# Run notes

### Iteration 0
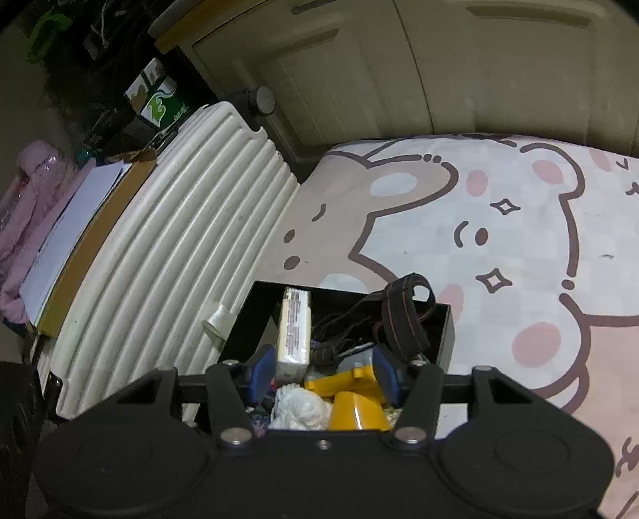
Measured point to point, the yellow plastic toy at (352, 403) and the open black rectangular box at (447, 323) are 8.7 centimeters apart.
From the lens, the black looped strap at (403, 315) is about 18.0 centimeters away.
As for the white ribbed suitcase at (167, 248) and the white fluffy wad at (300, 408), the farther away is the white ribbed suitcase.
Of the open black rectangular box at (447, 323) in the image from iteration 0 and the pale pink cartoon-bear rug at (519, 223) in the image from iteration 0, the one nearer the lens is the open black rectangular box.

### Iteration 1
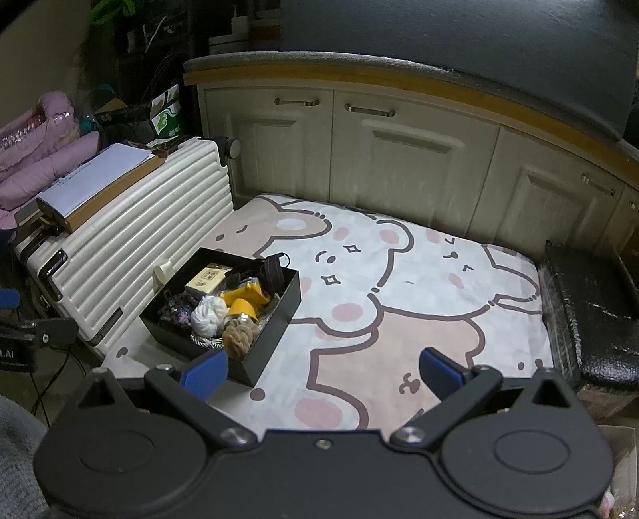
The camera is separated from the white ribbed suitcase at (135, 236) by 43.7 centimeters.
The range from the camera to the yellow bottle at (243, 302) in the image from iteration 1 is 41.0 centimeters.
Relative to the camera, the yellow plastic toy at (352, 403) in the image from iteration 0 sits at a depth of 19.9 centimeters.
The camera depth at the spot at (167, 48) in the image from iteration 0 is 35.9 centimeters.
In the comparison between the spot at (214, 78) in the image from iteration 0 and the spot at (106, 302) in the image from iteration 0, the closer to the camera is the spot at (106, 302) in the image from iteration 0.
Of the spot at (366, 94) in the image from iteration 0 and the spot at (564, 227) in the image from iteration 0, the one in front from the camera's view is the spot at (564, 227) in the image from iteration 0.
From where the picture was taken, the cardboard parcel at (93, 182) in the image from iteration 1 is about 37.2 centimeters away.
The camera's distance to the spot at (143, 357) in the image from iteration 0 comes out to 28.1 centimeters.
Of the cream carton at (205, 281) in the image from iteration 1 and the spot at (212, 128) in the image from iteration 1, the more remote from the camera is the spot at (212, 128) in the image from iteration 1.
